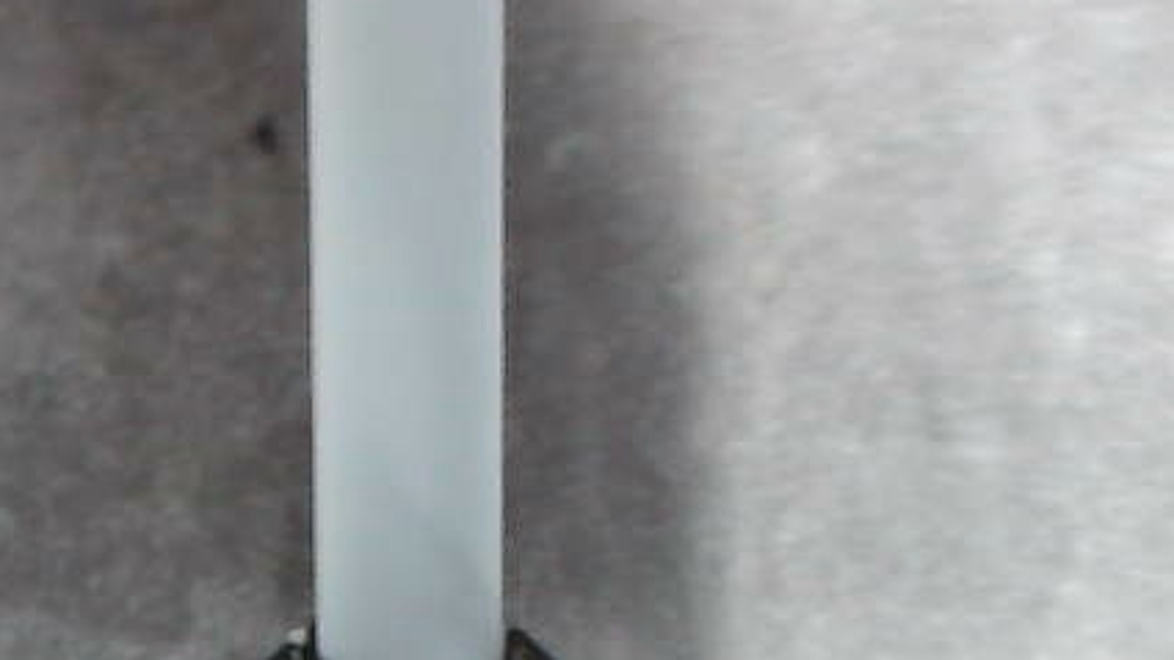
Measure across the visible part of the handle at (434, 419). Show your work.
Real size ≈ 1.7 cm
Endpoints: (314, 419), (502, 419)
Apparent size = 502 − 314 = 188 px
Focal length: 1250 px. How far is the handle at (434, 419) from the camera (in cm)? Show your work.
Depth = focal length × real size ÷ apparent size = 1250 × 1.7 ÷ 188 = 11.3 cm
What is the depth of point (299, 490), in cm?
14.2
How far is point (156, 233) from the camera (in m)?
0.141
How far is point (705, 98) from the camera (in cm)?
15.1
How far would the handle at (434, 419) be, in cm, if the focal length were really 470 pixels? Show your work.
Depth = focal length × real size ÷ apparent size = 470 × 1.7 ÷ 188 = 4.2 cm
